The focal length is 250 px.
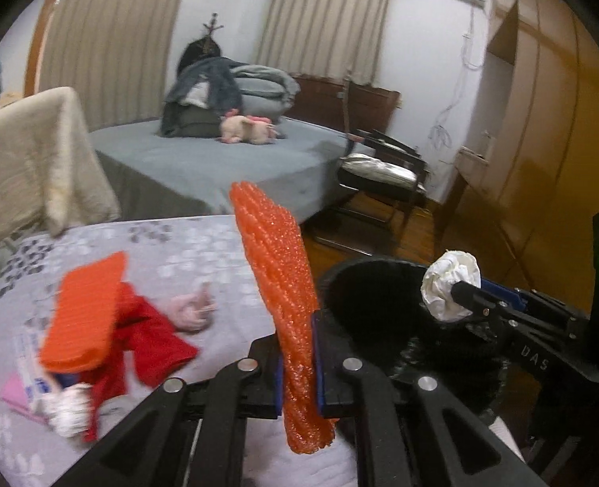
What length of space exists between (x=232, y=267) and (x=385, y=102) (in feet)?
7.55

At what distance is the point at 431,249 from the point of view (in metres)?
1.63

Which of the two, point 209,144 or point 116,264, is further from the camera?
point 209,144

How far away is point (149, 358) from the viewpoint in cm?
19.2

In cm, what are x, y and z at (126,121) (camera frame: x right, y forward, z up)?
(-175.5, 178.7, 126.9)

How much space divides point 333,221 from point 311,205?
0.38 meters

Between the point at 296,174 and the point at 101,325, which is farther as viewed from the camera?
the point at 296,174

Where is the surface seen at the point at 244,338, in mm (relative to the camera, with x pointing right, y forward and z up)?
(-62, 256, -107)

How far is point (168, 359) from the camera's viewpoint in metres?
0.20

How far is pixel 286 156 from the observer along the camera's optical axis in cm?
108.2

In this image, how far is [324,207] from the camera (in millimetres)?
1417

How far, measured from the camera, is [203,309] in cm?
24.1

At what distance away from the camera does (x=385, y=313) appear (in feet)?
1.37

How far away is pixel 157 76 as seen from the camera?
5.905 feet

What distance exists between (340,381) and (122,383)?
0.752ft

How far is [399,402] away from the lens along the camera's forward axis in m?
0.06

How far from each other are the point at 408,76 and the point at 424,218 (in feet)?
4.69

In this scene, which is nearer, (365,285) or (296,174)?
(365,285)

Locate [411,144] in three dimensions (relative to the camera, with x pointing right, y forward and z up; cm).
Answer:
(109.0, 205.6, 97.9)

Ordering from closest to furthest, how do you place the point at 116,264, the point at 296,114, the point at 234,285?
1. the point at 116,264
2. the point at 234,285
3. the point at 296,114

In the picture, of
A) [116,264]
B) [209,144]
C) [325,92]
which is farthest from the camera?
[325,92]

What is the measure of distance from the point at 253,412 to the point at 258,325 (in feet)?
0.71

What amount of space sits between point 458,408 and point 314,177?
1210 mm
